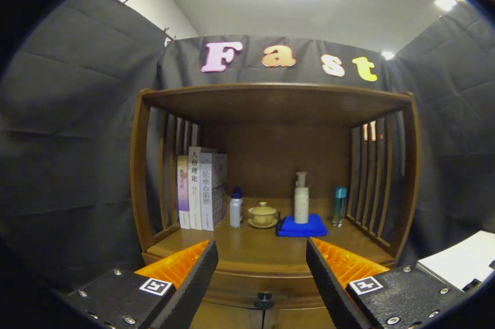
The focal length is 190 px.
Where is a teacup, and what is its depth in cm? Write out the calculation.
Pixel: (262, 214)
Opposite edges: (248, 215), (277, 215)
Size in pixels = 277 − 248 = 29 px
Actual size ≈ 8.0 cm
Distance from the camera = focal length × actual size ÷ size in pixels = 190 × 8.0 ÷ 29 = 52.4 cm
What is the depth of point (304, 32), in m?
2.253
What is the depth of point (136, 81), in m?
0.871
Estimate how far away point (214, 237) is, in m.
0.442
